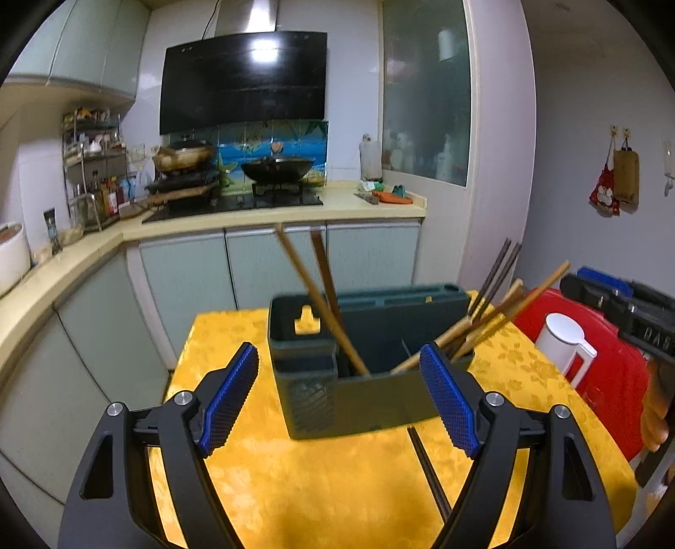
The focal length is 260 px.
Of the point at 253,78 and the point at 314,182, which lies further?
the point at 314,182

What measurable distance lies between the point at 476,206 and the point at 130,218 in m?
1.418

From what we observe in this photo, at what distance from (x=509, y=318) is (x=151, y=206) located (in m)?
1.430

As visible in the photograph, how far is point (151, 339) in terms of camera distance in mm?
938

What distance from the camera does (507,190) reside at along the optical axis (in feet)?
2.282

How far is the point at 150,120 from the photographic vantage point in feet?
3.089

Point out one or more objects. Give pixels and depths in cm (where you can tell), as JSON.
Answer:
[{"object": "dark green utensil holder", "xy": [371, 401], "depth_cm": 24.3}, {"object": "white jug", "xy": [565, 344]}, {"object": "red stool", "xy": [612, 405]}, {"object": "yellow tablecloth", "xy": [321, 477], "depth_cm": 22.5}]

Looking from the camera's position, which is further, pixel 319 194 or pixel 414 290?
pixel 319 194

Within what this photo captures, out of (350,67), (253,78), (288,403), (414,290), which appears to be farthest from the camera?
(350,67)

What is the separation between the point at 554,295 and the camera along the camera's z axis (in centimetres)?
59.3

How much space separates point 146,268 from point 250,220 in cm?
46.9

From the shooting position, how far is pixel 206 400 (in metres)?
0.073

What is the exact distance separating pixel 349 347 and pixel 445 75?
38.32 inches

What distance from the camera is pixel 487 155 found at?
62.8 cm

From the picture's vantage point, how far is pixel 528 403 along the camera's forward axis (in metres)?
0.286

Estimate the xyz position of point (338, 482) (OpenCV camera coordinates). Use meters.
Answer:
(0.002, 0.219, 0.221)

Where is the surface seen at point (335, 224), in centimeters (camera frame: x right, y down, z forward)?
(-0.6, -20.1, 91.7)

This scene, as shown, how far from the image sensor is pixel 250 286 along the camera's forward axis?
3.112 feet
